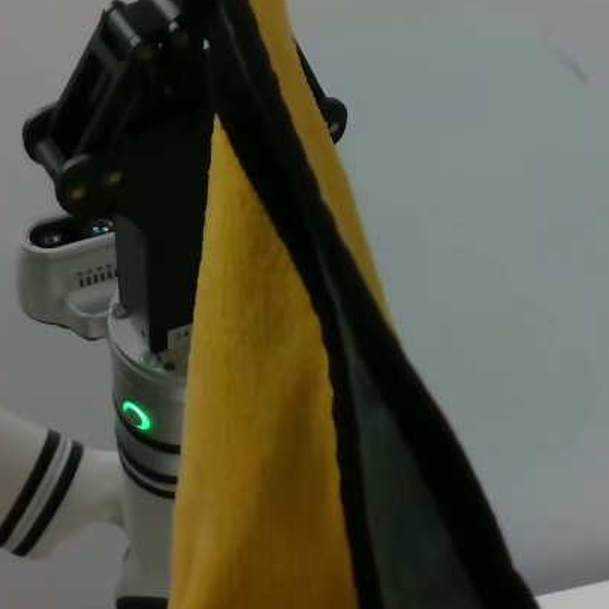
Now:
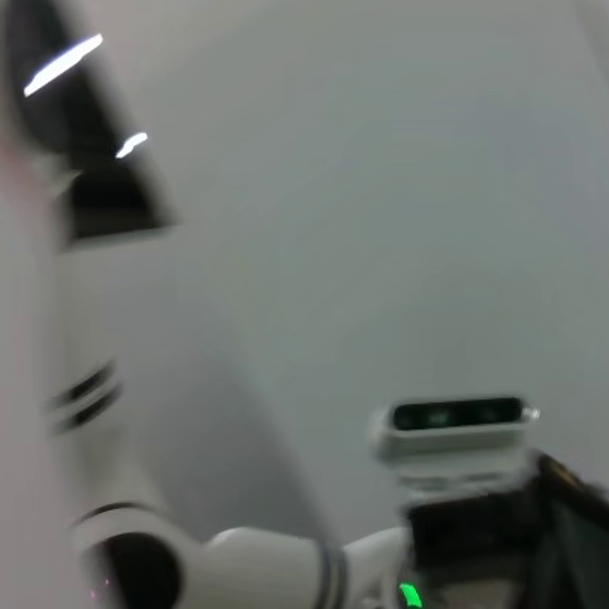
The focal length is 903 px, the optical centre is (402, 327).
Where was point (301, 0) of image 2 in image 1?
out of view
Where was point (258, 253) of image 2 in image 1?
out of view
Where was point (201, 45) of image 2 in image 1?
out of view
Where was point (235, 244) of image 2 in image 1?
out of view
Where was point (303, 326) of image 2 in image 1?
out of view
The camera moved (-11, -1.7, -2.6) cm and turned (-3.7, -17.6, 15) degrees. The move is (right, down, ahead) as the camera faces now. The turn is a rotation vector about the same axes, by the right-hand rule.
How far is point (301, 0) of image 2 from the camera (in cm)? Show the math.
Same point in image 1: out of view, so can't triangulate
Depth by eye ~ 75.6 cm
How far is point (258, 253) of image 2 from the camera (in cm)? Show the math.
Same point in image 1: out of view, so can't triangulate
Depth by eye ~ 80.5 cm
